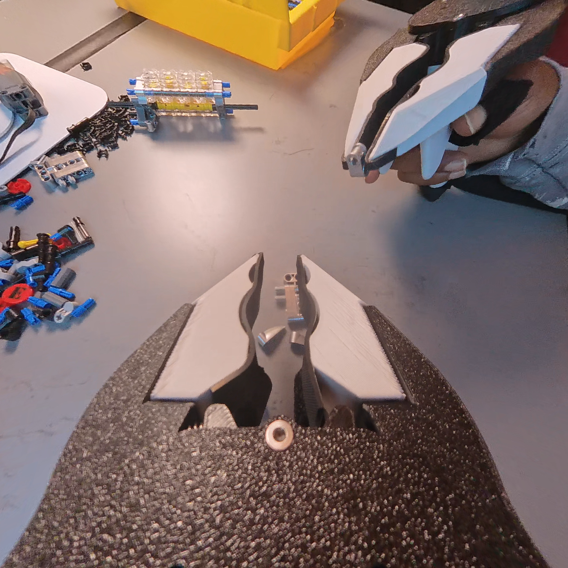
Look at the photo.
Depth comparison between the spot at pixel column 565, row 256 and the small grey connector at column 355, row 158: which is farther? spot at pixel column 565, row 256
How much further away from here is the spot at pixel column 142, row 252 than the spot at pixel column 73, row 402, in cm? 4.5
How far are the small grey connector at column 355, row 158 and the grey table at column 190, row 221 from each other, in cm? 15.3
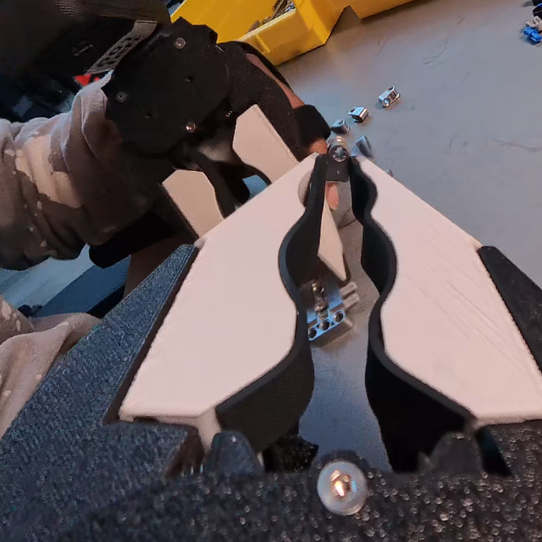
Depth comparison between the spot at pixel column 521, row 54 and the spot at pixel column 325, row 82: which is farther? spot at pixel column 325, row 82
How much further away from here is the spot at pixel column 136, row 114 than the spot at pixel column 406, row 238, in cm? 14.4
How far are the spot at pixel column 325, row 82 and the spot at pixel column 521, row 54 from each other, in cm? 19.3
